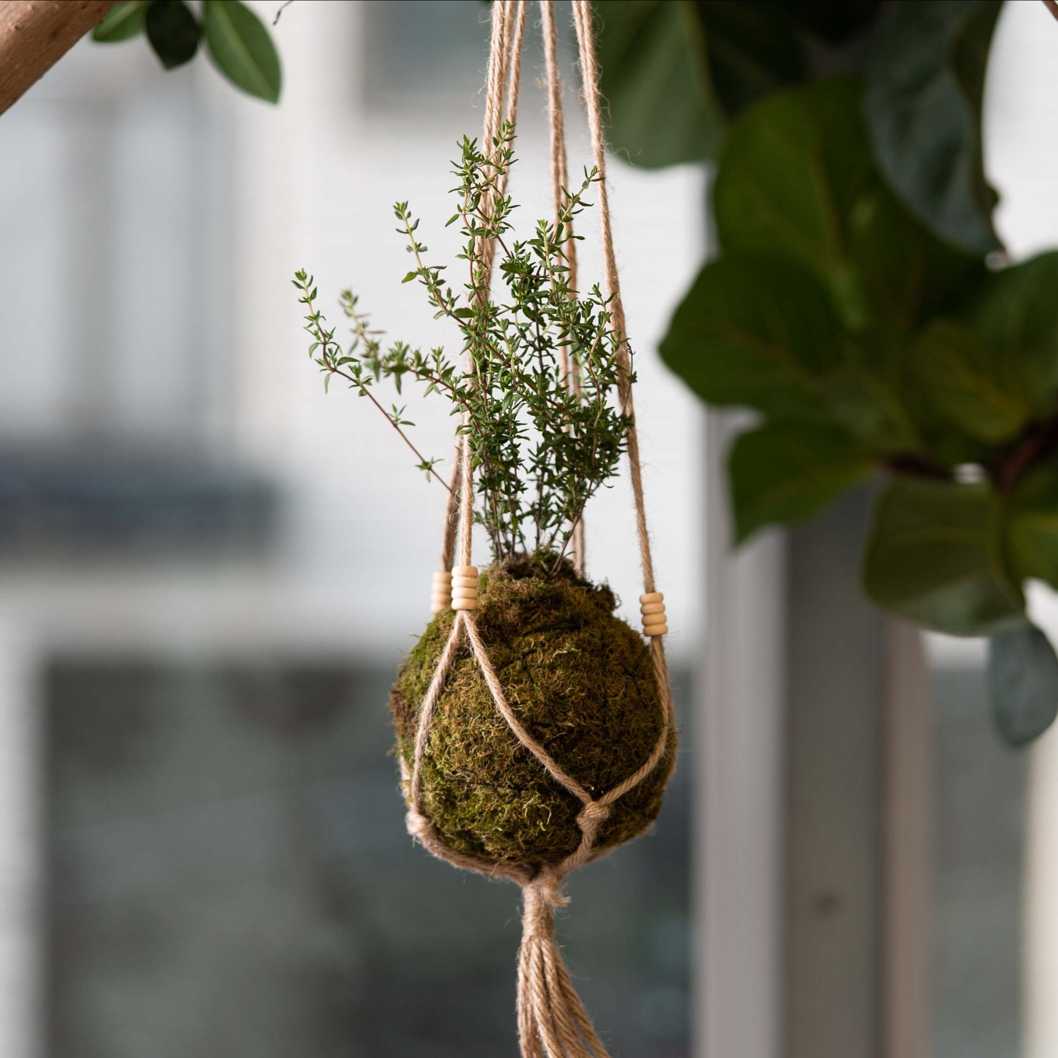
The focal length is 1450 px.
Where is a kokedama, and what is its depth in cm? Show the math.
Position in the image: (522, 530)
Edge pixels: (475, 144), (549, 858)
Apparent size = √((549 − 475)² + (858 − 144)²) = 718 px
True size ≈ 26.0 cm
Depth = focal length × true size ÷ apparent size = 1450 × 26.0 ÷ 718 = 52.5 cm
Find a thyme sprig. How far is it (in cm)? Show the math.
Position in the image: (500, 359)
Edge pixels: (462, 140), (564, 549)
Apparent size = √((564 − 462)² + (549 − 140)²) = 422 px
True size ≈ 15.5 cm
Depth = focal length × true size ÷ apparent size = 1450 × 15.5 ÷ 422 = 53.3 cm
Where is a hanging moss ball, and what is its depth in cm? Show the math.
Position in the image: (554, 707)
Edge pixels: (512, 861), (563, 563)
Apparent size = √((563 − 512)² + (861 − 563)²) = 302 px
True size ≈ 10.8 cm
Depth = focal length × true size ÷ apparent size = 1450 × 10.8 ÷ 302 = 51.9 cm
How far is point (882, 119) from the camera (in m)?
0.349
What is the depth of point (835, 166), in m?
0.353
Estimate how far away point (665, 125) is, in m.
0.456
